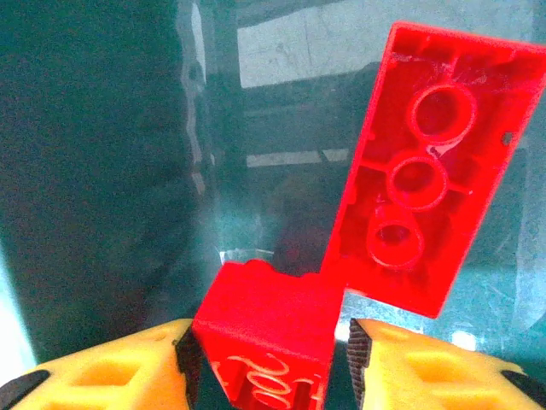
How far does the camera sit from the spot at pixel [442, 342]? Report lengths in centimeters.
7.4 cm
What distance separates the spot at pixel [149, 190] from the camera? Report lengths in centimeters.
9.6 cm
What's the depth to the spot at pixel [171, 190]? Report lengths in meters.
0.105 m
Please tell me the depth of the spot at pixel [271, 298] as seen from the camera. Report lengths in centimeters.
8.2 cm
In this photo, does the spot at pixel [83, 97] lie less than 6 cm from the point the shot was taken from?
No
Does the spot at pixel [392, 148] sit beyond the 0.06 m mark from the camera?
Yes
